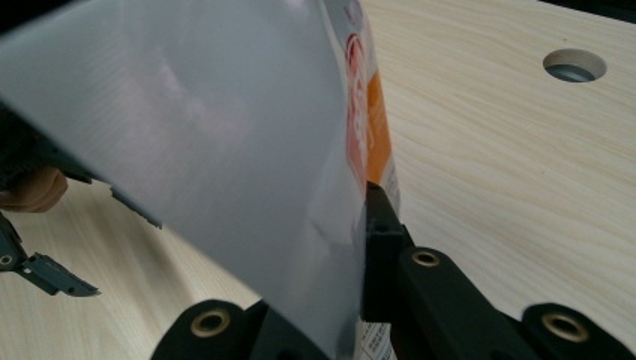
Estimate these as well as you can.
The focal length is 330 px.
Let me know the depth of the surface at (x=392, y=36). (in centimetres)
37.4cm.
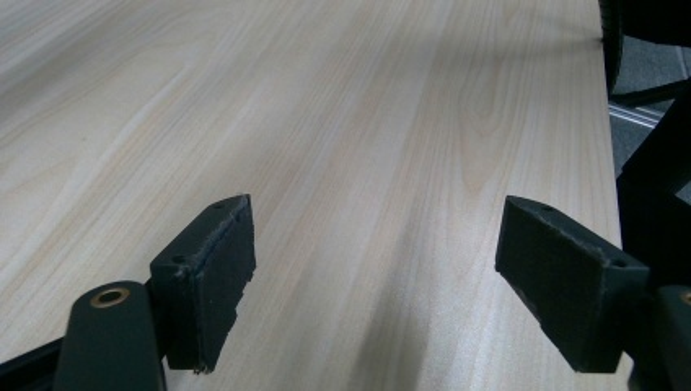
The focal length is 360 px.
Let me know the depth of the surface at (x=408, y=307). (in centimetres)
13.4cm.
